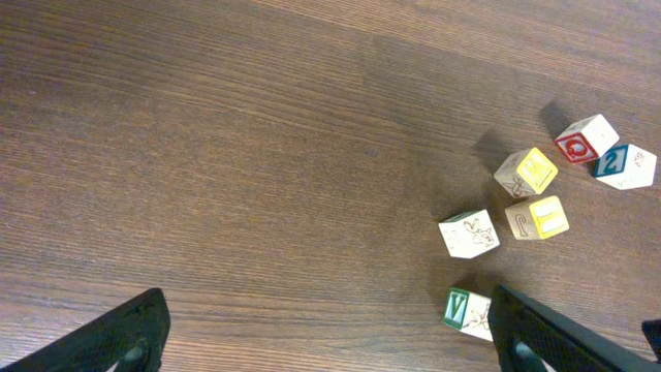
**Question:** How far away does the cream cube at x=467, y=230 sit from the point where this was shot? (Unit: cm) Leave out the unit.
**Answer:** 26.2

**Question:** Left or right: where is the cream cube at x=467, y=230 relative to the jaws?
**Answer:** right

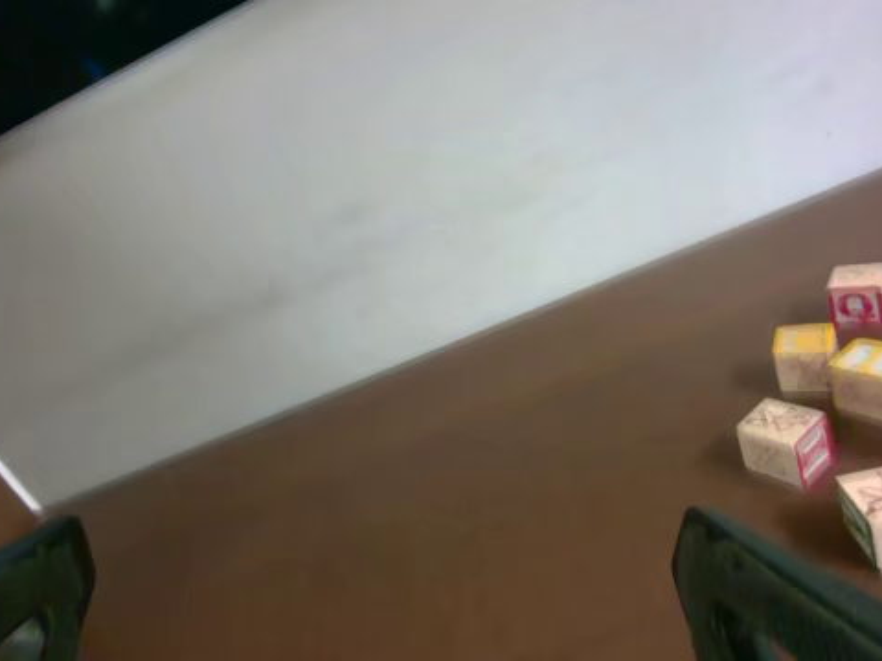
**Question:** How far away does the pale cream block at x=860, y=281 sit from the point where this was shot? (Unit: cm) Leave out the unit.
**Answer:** 38.7

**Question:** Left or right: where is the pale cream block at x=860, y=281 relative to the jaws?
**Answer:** right

